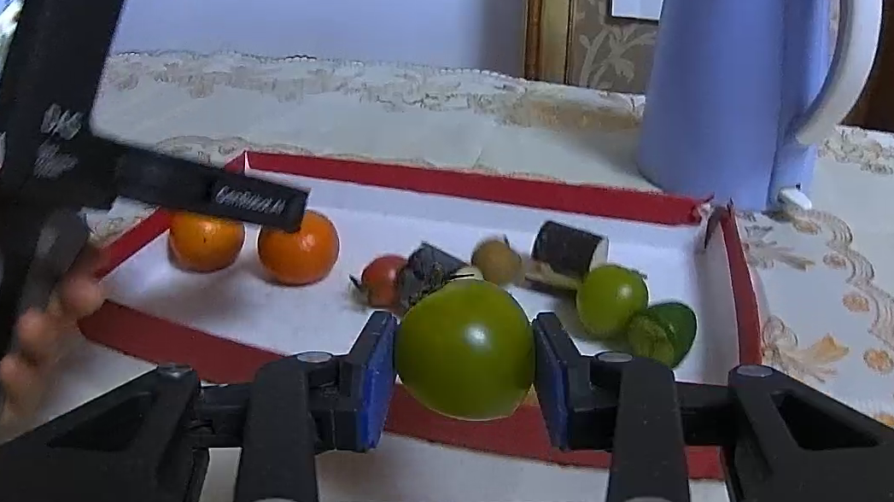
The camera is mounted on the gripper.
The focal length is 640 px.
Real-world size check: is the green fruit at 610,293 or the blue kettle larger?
blue kettle

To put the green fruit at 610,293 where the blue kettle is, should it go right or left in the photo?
right

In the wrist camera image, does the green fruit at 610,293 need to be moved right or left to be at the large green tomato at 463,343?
left

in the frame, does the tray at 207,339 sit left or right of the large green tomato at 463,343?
left

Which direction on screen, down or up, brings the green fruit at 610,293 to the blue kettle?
up

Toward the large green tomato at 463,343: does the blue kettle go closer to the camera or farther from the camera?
closer

